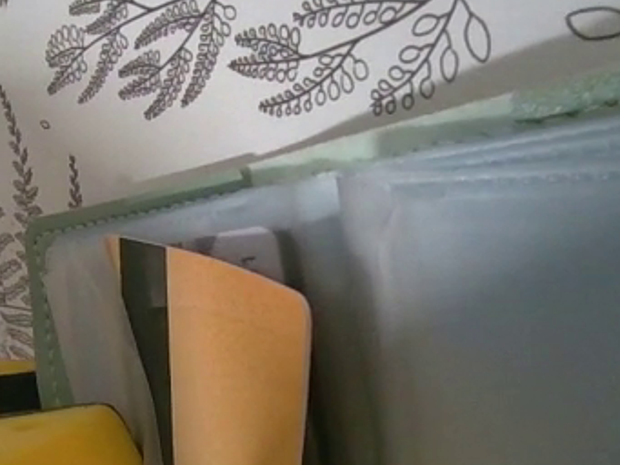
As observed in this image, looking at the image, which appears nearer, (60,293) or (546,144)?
(546,144)

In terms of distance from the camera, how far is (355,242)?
88 mm

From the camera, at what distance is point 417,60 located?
8.3cm

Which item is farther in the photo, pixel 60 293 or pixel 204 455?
pixel 60 293

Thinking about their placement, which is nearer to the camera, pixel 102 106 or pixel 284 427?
pixel 284 427

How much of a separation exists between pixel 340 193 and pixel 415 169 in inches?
0.45

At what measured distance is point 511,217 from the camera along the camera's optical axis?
2.88 inches

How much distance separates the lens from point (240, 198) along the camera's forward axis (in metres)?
0.102

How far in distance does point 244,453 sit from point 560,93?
0.057 m

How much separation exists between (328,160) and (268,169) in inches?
0.42

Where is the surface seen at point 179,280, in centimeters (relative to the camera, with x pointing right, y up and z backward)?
(-1.8, -0.7, -9.8)

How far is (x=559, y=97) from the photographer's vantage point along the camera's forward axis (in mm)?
72

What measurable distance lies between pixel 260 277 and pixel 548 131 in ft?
0.121

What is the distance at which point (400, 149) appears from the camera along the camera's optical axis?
85 millimetres

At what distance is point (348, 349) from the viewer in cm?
9.0

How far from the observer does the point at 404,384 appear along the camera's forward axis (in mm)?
84

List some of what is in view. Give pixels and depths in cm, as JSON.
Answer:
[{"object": "tan-orange credit card", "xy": [237, 387], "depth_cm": 9.1}]

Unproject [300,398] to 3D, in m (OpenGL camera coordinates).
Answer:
(-0.001, -0.020, -0.083)
